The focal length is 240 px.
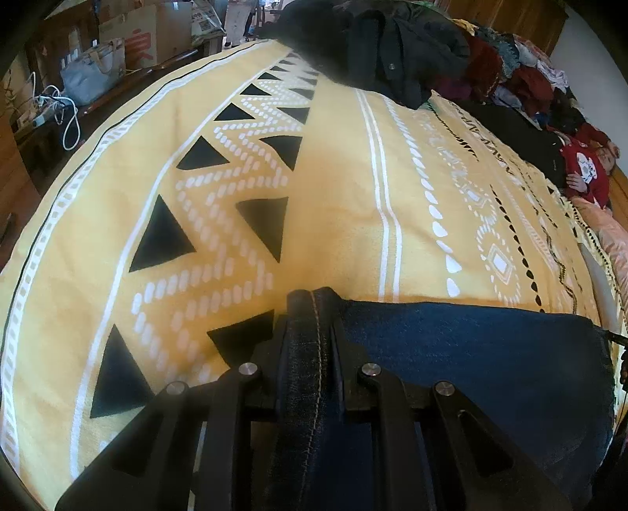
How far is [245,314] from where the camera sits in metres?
0.109

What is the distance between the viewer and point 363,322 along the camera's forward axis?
0.403 ft

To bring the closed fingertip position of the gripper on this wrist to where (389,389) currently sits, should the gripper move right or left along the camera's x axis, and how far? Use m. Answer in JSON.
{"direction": "right", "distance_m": 0.025}

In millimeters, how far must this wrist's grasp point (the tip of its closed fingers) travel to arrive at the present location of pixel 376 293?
41

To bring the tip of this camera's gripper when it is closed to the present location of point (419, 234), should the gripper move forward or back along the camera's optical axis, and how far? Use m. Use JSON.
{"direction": "forward", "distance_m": 0.042}

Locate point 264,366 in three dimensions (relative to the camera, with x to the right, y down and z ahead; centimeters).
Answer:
(-1.7, 3.7, 7.9)

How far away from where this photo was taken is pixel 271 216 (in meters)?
0.141

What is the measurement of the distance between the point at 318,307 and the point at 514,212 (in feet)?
1.245

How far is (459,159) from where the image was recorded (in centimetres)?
29.9

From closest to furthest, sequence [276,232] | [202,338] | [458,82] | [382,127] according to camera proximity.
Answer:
[202,338] → [276,232] → [382,127] → [458,82]

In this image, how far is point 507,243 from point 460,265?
0.127 metres

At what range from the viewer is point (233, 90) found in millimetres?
213

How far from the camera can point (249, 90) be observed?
224 mm

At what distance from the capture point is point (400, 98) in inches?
15.53

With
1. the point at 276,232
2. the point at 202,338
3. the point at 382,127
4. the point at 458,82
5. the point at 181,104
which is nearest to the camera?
the point at 202,338

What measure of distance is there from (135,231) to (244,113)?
0.510 ft

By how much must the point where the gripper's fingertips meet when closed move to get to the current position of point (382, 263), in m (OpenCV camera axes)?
(0.045, -0.034, 0.017)

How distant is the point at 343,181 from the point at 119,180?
0.542 feet

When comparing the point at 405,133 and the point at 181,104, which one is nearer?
the point at 181,104

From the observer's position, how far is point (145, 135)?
0.141 meters

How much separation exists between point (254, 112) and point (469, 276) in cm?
24.5

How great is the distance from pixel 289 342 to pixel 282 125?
192mm

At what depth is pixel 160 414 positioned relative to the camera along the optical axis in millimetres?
51

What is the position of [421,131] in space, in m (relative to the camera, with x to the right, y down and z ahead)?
(0.172, -0.204, 0.310)

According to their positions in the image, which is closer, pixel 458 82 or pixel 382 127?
pixel 382 127

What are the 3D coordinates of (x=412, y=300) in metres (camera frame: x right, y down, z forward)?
(0.063, 0.024, 0.139)

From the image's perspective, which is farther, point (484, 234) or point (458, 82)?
point (458, 82)
